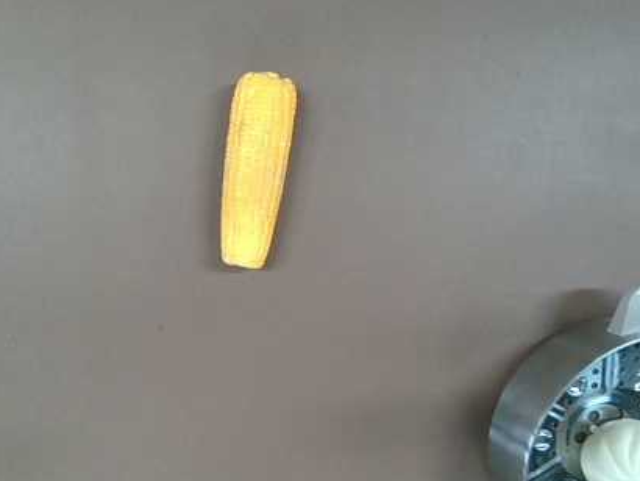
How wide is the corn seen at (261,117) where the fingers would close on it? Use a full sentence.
To grasp the corn seen at (261,117), the gripper must open about 4.8 centimetres.
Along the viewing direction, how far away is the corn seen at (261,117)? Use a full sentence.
The camera is separated from the corn seen at (261,117) by 46.8 centimetres.
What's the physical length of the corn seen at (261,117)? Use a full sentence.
The longest side of the corn seen at (261,117) is approximately 15.3 centimetres.
